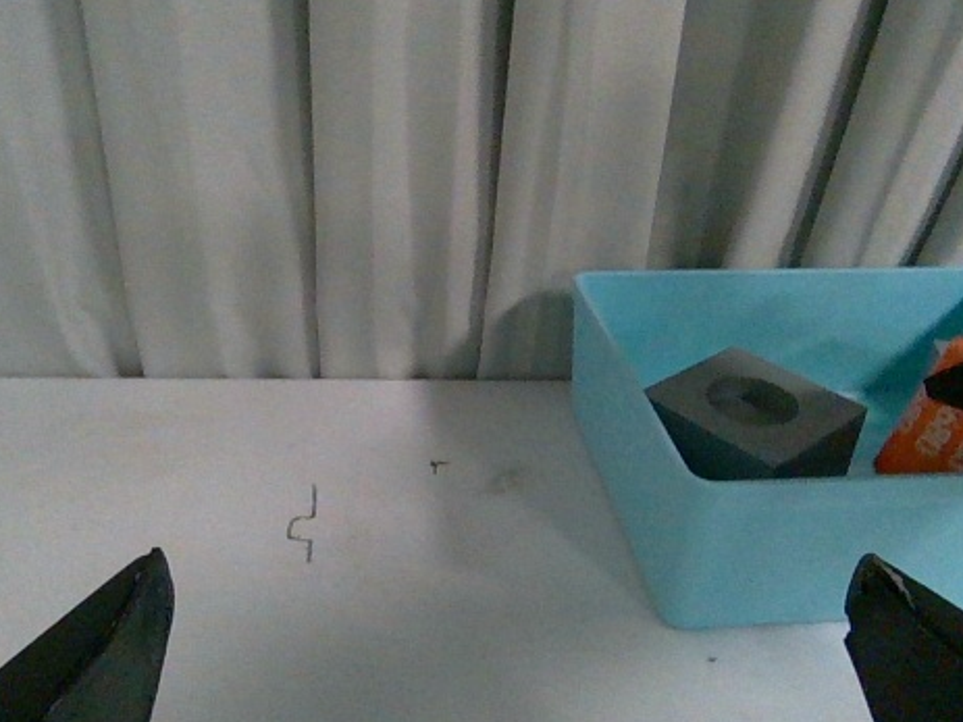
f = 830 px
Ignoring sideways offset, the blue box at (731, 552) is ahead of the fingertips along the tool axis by 22.7 centimetres.
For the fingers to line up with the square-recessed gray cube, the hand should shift 17.3 centimetres to the right.
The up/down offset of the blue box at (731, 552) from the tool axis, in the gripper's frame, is 19.7 centimetres down.
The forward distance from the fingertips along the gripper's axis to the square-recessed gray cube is 31.3 centimetres.
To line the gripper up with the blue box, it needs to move 14.2 centimetres to the right.
